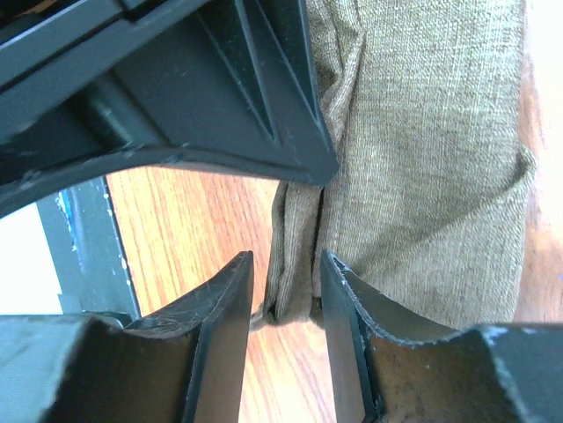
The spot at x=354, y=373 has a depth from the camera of 74 millimetres.
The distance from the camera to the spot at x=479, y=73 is 118 millimetres.
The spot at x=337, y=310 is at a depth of 100 millimetres.
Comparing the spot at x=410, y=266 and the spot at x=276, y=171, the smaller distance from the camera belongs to the spot at x=276, y=171.
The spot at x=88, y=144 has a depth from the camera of 73 millimetres.
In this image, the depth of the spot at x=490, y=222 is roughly 123 millimetres.
